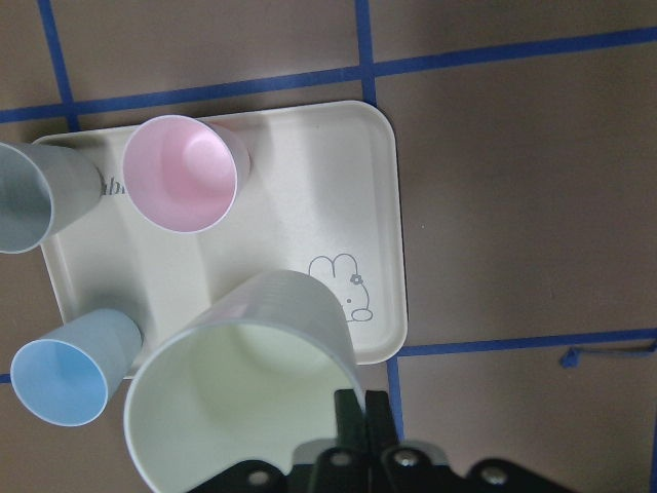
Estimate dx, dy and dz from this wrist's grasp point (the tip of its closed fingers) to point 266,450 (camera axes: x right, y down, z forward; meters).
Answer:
(-0.037, 0.021, 0.024)

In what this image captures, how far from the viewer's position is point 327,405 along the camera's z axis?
0.196 meters

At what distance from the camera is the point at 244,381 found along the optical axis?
21.4 cm

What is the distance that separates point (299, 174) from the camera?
38.5 cm

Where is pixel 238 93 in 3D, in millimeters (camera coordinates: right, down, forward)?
(-72, -121, 372)

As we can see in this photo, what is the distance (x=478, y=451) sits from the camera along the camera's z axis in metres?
0.454

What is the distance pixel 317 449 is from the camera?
13.3 cm

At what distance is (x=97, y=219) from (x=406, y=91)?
0.277 meters

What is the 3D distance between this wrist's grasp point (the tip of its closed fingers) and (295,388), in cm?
6.2

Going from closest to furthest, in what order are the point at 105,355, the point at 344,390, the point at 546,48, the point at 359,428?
1. the point at 359,428
2. the point at 344,390
3. the point at 546,48
4. the point at 105,355

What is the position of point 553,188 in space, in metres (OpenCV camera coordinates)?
(0.176, -0.048, 0.377)

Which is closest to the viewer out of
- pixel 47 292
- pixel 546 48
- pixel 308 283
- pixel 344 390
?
pixel 344 390

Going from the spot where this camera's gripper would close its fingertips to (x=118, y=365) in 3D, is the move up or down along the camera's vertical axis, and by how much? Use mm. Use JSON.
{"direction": "down", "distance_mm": 37}

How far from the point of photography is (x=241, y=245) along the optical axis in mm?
406

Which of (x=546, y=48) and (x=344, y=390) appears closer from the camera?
(x=344, y=390)

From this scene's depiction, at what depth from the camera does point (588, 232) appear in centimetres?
38.5

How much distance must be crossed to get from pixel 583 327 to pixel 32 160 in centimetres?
44.8

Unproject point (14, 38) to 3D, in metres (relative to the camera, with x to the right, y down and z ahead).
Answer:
(-0.247, -0.164, 0.370)

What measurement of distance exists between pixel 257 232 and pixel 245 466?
1.001 feet

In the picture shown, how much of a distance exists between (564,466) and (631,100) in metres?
0.333

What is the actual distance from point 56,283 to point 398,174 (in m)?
0.315

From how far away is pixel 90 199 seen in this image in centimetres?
38.2

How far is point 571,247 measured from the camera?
1.279 ft

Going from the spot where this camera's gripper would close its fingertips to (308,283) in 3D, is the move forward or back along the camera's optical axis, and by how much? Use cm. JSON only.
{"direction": "forward", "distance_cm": 5.0}

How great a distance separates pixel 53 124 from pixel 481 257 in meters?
0.369

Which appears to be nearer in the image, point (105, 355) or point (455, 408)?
point (105, 355)

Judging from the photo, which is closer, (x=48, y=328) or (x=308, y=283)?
(x=308, y=283)
